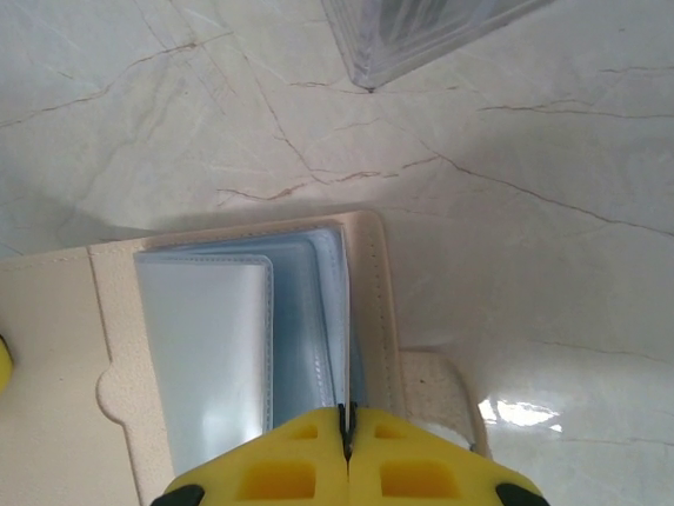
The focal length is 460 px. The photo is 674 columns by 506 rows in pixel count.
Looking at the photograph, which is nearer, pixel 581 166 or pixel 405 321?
pixel 581 166

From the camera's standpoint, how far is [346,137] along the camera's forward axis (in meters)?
0.13

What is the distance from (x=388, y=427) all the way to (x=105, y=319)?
0.12 metres

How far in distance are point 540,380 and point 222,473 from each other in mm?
91

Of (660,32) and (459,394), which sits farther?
(459,394)

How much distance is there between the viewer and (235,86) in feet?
0.46

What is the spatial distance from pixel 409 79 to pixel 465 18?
0.76 inches

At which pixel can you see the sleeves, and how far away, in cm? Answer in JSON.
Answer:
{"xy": [205, 354], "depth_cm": 13.7}

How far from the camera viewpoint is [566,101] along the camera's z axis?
0.363ft

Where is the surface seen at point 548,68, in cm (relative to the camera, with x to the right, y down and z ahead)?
(5.1, -4.4, 11.1)

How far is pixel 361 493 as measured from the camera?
60mm

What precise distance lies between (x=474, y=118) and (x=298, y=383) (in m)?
0.09

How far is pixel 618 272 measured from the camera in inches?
4.43

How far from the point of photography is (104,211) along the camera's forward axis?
0.16 metres

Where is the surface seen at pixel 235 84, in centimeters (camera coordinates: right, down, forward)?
(-3.0, -5.0, 13.9)

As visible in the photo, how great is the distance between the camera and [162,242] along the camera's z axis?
0.16 meters

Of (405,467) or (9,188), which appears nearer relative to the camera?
(405,467)

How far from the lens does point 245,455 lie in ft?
0.23
